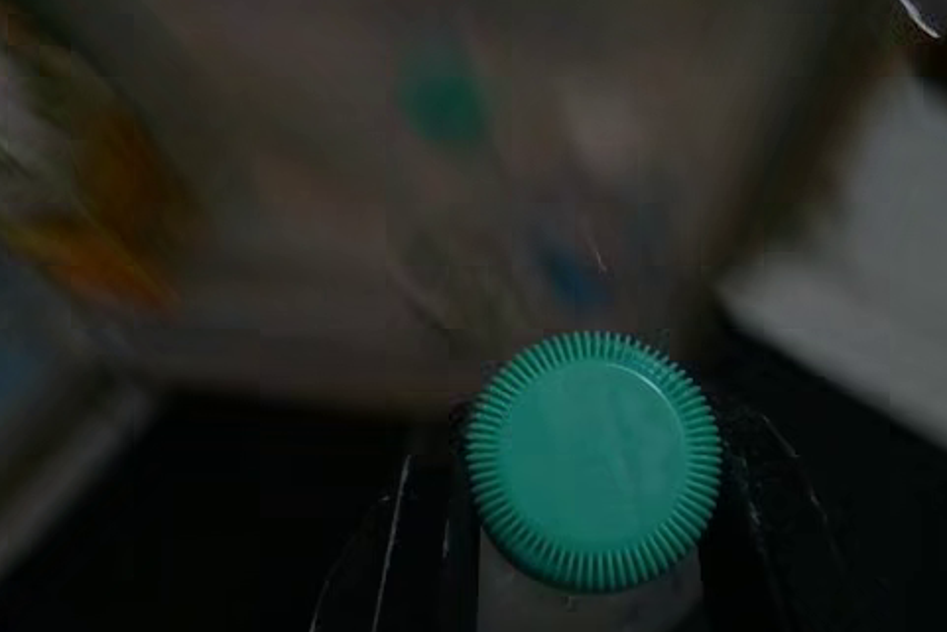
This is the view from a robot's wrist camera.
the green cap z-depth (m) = 0.086
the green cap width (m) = 0.028
